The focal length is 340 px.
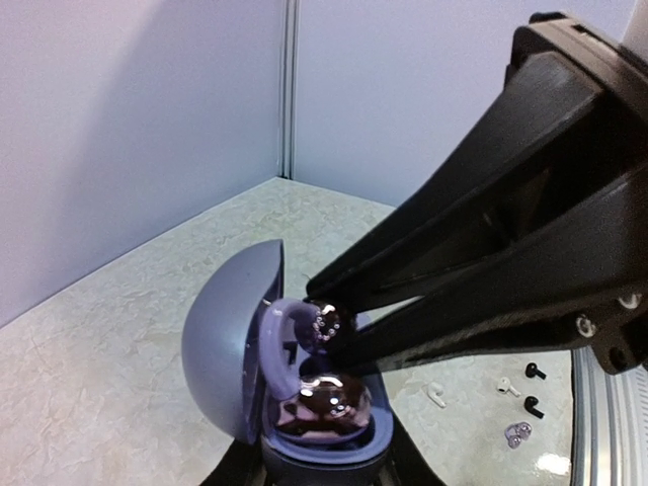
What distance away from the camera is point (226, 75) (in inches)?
25.68

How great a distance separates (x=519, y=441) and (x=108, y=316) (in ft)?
1.71

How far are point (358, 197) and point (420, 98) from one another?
267 mm

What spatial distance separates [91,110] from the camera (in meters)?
0.42

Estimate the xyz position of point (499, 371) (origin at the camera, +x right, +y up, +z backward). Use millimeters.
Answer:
(217, -162, -360)

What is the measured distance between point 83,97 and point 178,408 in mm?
452

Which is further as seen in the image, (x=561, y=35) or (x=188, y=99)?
(x=188, y=99)

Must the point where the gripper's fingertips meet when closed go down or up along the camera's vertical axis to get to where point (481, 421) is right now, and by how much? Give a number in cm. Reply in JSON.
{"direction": "down", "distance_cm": 14.1}

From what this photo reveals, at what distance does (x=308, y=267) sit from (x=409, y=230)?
1.564 feet

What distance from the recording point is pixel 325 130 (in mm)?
842

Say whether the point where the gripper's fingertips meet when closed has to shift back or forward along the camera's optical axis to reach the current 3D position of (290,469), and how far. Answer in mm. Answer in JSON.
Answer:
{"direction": "back", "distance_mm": 38}

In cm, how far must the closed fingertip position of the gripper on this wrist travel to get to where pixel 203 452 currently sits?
25.0

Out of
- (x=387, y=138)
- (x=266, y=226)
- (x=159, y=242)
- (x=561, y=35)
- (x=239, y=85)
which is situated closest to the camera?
(x=561, y=35)

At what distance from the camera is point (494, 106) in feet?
0.20

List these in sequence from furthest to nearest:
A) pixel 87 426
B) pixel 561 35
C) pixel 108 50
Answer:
pixel 108 50
pixel 87 426
pixel 561 35

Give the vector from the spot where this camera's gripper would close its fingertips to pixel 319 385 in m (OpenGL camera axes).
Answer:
(-0.001, 0.025, 0.031)

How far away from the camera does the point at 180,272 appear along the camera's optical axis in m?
0.50

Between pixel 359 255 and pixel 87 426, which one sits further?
pixel 87 426

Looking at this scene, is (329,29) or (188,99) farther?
(329,29)

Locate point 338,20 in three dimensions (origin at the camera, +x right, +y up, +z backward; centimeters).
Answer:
(4.1, 50.9, -69.9)

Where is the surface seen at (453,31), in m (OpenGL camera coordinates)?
(0.271, 0.423, -0.586)

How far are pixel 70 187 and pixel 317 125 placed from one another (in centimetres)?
60.0

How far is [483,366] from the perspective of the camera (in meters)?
0.37

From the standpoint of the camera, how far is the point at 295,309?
0.222ft

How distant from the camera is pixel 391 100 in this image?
722mm

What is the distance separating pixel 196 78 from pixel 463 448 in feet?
2.33

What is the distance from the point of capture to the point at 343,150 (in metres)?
0.84
